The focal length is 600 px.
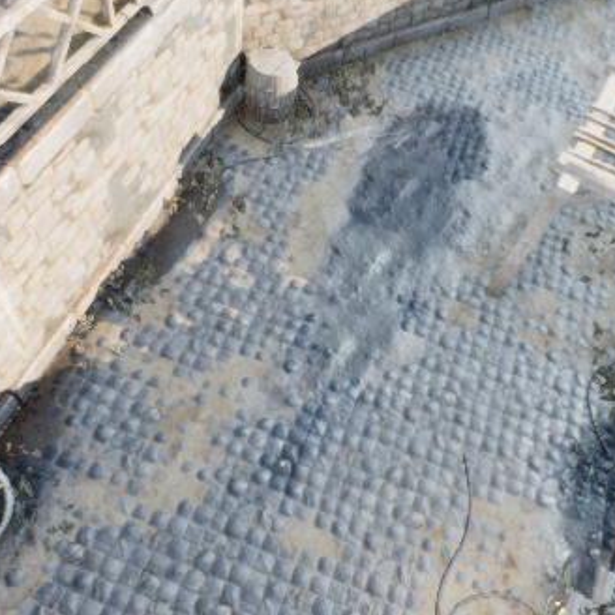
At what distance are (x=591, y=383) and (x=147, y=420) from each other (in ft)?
23.2

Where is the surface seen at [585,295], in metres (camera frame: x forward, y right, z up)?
(10.78, 5.14, 0.22)

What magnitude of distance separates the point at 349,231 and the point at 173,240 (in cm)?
312

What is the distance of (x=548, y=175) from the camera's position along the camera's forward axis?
12.4 meters

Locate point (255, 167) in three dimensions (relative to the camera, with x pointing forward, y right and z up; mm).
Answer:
(11564, -954, 2657)

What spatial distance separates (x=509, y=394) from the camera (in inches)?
374

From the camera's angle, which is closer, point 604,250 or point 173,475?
point 173,475

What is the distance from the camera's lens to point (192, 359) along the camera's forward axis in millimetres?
9248

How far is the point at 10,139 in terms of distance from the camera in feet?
22.4

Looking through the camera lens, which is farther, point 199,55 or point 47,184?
point 199,55

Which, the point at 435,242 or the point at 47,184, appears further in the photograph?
the point at 435,242

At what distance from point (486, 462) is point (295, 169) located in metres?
6.42

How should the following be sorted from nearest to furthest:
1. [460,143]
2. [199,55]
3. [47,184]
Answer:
1. [47,184]
2. [199,55]
3. [460,143]

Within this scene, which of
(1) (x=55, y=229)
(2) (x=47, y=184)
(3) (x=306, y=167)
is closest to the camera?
(2) (x=47, y=184)

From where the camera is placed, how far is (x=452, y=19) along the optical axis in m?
14.6

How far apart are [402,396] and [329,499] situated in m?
2.00

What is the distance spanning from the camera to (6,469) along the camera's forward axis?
8.09 m

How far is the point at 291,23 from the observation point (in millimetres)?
12008

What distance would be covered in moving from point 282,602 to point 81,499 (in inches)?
115

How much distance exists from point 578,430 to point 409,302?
339cm

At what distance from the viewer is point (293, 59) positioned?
1171 centimetres

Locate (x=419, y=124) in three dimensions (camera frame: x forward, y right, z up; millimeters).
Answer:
(12793, 2416, 3902)

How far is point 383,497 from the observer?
8.39 meters
